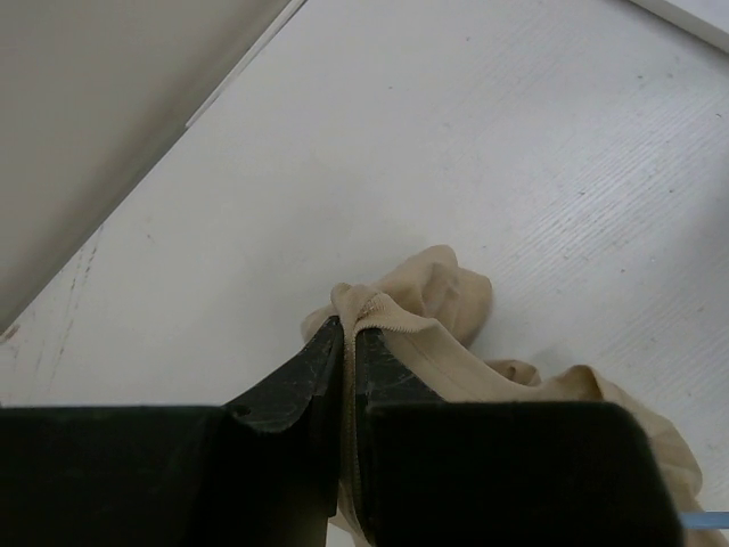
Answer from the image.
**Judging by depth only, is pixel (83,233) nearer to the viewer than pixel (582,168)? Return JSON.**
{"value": false}

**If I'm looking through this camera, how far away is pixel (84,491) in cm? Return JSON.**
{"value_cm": 3.0}

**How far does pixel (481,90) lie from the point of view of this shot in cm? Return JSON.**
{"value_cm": 36.9}

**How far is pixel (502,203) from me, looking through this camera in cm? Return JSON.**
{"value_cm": 35.1}

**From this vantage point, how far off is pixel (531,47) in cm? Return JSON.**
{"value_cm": 35.9}

